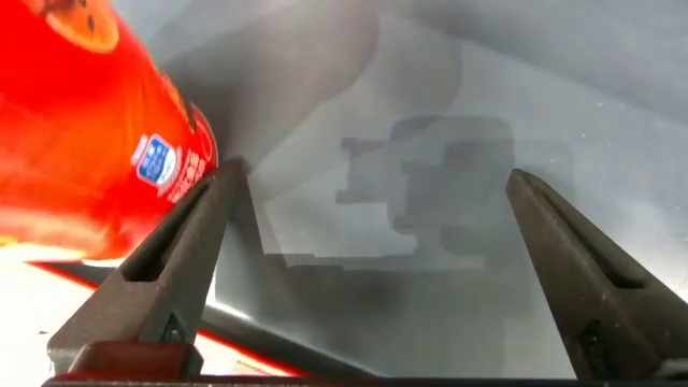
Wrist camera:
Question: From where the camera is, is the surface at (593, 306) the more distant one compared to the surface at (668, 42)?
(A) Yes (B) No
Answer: B

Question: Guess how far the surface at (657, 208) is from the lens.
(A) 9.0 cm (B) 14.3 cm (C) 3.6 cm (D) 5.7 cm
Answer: B

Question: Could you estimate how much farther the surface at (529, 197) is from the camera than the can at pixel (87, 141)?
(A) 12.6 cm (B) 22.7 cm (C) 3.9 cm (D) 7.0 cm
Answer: C

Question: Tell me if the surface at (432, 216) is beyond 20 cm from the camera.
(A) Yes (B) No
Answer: B

